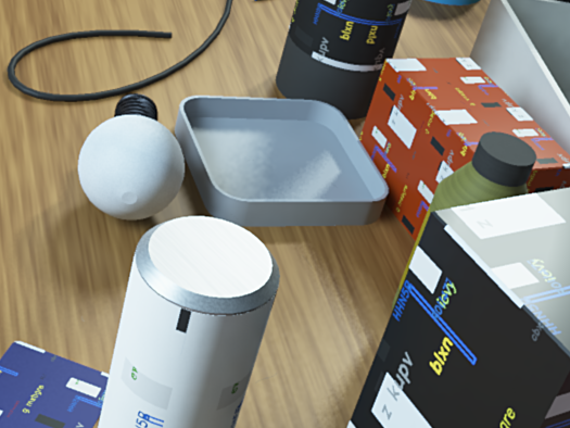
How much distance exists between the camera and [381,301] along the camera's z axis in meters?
0.624

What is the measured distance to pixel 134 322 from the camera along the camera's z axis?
1.321 feet

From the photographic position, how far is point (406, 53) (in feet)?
2.907

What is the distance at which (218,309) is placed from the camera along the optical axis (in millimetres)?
385

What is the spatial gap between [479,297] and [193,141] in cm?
35.6

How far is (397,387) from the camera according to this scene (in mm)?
389

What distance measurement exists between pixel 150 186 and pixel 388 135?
0.171m

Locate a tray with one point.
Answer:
(278, 162)

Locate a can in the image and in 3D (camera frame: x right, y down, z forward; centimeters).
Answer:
(181, 363), at (-3.6, 5.3, 39.8)

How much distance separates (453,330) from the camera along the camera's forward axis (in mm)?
360

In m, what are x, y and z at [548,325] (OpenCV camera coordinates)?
(0.077, 0.033, 0.326)

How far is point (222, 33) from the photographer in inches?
32.99

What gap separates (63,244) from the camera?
1.964 ft

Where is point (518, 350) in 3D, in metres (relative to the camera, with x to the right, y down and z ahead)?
(0.070, 0.041, 0.335)
